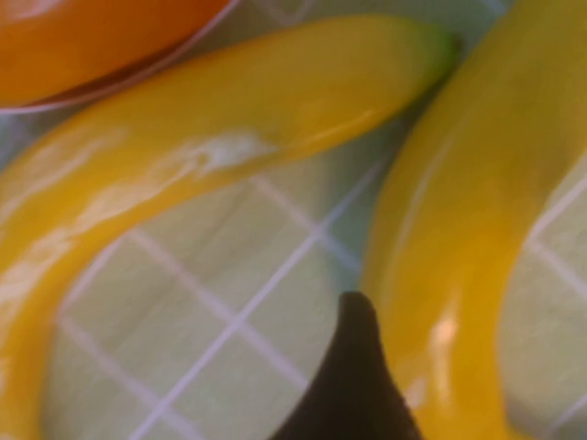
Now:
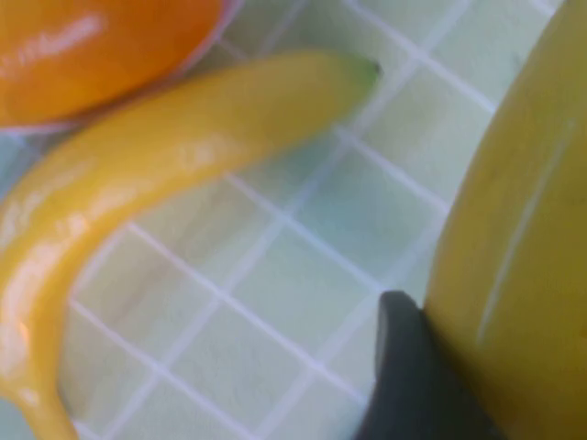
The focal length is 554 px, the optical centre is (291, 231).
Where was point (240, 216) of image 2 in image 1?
[264, 228]
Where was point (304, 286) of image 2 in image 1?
hidden
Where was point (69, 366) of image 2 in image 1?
[57, 391]
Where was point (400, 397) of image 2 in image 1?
on the gripper
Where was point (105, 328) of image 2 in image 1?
[100, 351]
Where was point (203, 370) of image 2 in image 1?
[213, 406]
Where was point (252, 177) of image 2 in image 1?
[281, 180]
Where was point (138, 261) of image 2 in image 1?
[138, 275]
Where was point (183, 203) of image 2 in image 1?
[195, 208]
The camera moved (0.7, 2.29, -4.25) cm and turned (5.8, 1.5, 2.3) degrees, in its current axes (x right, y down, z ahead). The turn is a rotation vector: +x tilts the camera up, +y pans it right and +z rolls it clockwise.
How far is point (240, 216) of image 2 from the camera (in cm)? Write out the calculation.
Match in image 1: (264, 228)
Lens distortion: small
With the camera's turn undone = (264, 228) rotated by (-5.8, -1.5, -2.3) degrees = (250, 286)
Parallax in y = 286 − 216 = 70 px
Pixels from centre = 286 − 231 = 55 px
Depth = (focal length × move down − pixels from centre × move ahead) ÷ parallax = (554 × 2.29 − 55 × (-4.25)) ÷ 70 = (1268.66 − (-233.75)) ÷ 70 = 1502.41 ÷ 70 = 21.5 cm
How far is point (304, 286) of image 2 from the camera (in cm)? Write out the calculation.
Match in image 1: hidden, so can't triangulate
Estimated depth ≈ 21.4 cm
